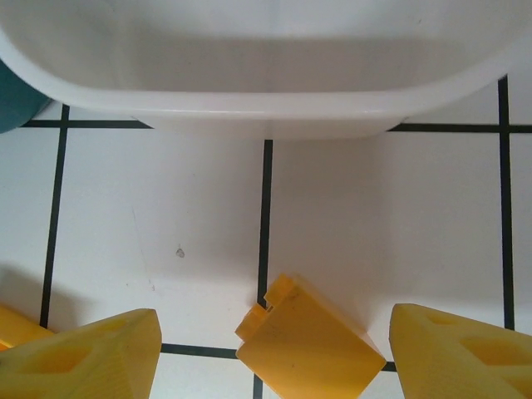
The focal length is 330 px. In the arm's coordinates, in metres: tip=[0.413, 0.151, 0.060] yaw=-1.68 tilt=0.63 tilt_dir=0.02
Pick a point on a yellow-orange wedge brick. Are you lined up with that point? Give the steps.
Yellow-orange wedge brick: pixel (306, 339)
Where the gripper would land if lowered straight down: (278, 310)
Error right in the picture ~ 0.010 m
Error up in the picture ~ -0.010 m
Picture right, in the arm's axes = (cos(yaw), sin(yaw)) = (cos(-1.68), sin(-1.68)) = (-0.109, -0.994)
Picture up, in the arm's axes = (-sin(yaw), cos(yaw)) = (0.994, -0.109)
Move = error right * picture right + error up * picture up = 0.010 * (-0.109, -0.994) + (-0.010) * (0.994, -0.109) = (-0.011, -0.009) m
Goal = tip + move = (0.413, 0.151) + (-0.011, -0.009) = (0.402, 0.142) m
Length of the move = sqrt((-0.011)**2 + (-0.009)**2) = 0.014 m
Lined up (within 0.02 m)? 0.014 < 0.02, so yes
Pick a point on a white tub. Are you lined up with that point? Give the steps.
White tub: pixel (266, 108)
Where the gripper would land if lowered straight down: (278, 310)
Error right in the picture ~ 0.002 m
Error up in the picture ~ 0.056 m
Picture right, in the arm's axes = (cos(yaw), sin(yaw)) = (cos(-1.68), sin(-1.68)) = (-0.109, -0.994)
Picture up, in the arm's axes = (-sin(yaw), cos(yaw)) = (0.994, -0.109)
Move = error right * picture right + error up * picture up = 0.002 * (-0.109, -0.994) + 0.056 * (0.994, -0.109) = (0.055, -0.008) m
Goal = tip + move = (0.413, 0.151) + (0.055, -0.008) = (0.468, 0.143) m
Length of the move = sqrt(0.055**2 + (-0.008)**2) = 0.056 m
Lined up (within 0.02 m)? 0.056 >= 0.02, so no
